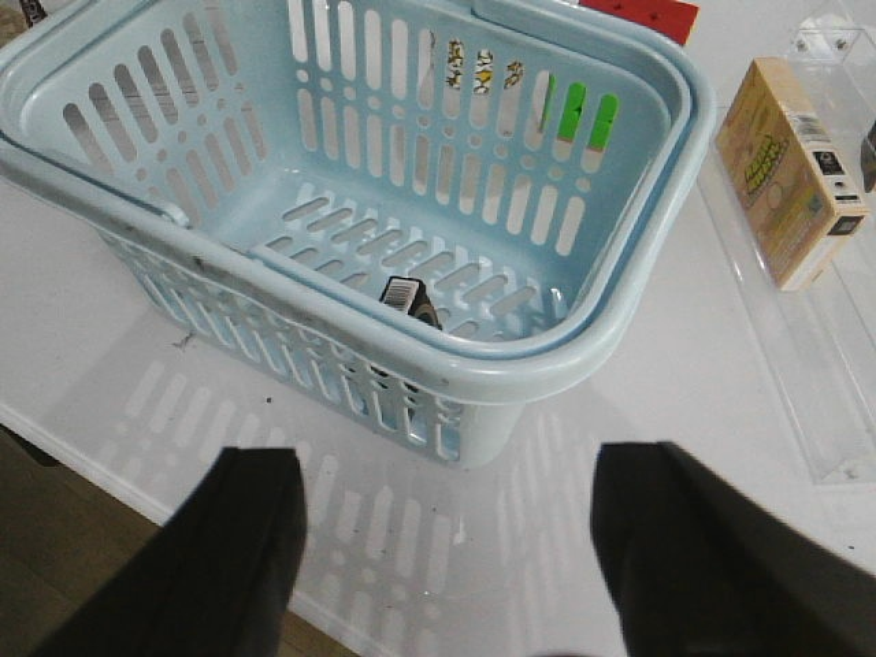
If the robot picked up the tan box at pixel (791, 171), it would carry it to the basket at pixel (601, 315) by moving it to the left in the frame.
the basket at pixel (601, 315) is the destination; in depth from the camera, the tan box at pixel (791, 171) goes closer
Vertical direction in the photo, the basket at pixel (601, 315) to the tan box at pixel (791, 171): up.
